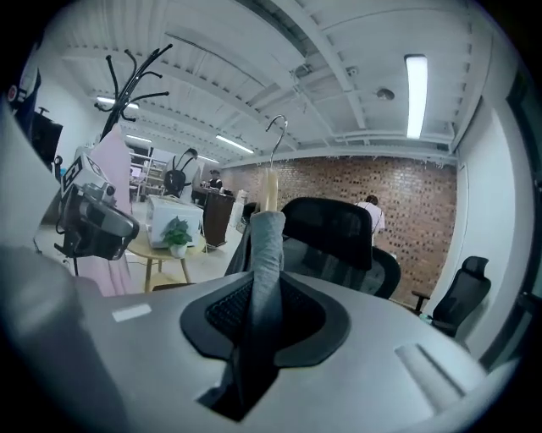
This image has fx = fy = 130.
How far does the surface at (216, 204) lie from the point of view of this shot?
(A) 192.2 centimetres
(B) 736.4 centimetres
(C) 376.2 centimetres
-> (A)
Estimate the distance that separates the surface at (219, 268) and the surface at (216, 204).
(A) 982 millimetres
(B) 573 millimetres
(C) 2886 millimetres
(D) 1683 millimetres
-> (A)
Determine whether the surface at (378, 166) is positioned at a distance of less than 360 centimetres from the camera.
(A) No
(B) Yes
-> (B)
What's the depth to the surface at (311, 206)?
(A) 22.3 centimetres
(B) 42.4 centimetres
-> (B)
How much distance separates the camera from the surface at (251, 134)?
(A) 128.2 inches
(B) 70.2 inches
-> (A)
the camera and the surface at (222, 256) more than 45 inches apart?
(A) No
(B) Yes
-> (B)
